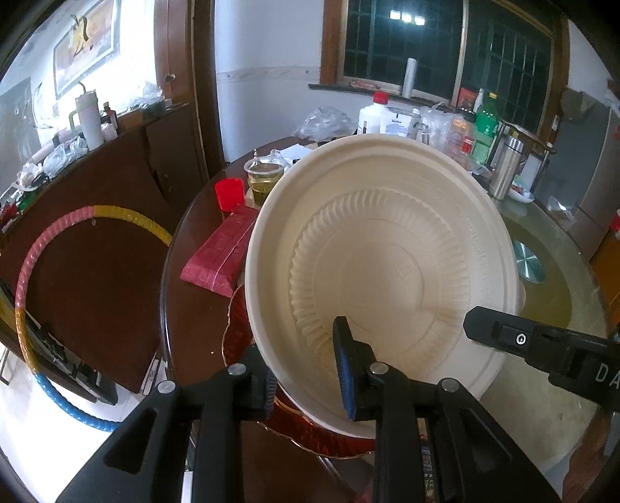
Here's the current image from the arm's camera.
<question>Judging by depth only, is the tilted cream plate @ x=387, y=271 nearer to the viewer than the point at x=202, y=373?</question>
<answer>Yes.</answer>
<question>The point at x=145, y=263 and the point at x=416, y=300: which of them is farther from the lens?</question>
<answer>point at x=145, y=263</answer>
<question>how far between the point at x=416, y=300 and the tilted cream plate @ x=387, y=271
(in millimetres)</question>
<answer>29</answer>
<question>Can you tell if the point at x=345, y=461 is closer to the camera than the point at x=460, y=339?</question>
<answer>No.</answer>
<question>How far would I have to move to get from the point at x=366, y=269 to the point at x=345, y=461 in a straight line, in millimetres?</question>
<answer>177</answer>
